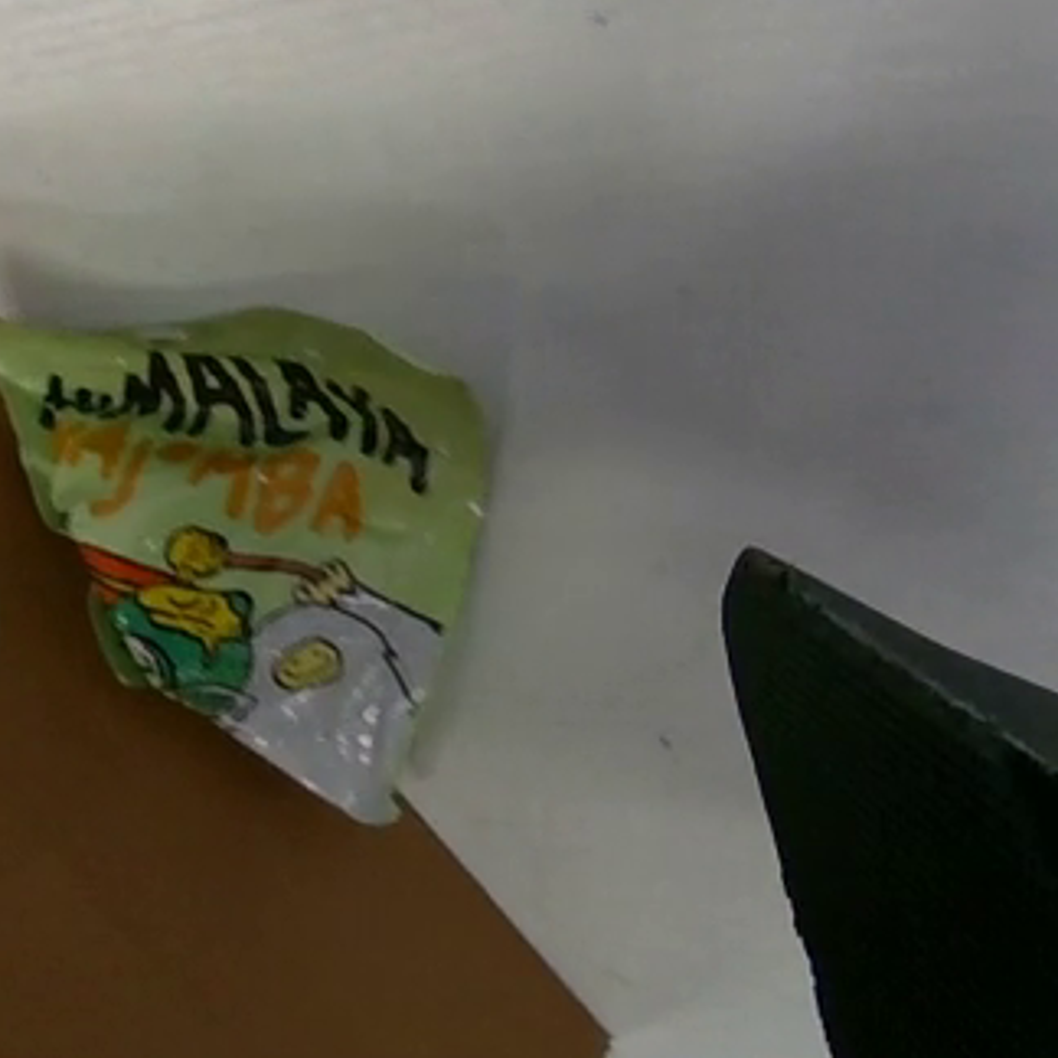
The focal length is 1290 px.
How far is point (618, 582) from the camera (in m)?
0.187
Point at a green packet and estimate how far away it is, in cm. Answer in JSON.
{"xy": [253, 524], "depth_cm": 19.0}
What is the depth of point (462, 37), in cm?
16.4
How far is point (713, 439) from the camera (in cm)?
17.1
